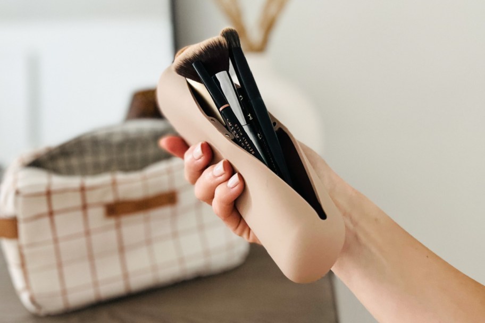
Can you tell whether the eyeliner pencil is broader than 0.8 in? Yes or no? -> No.
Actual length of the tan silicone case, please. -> 7 in.
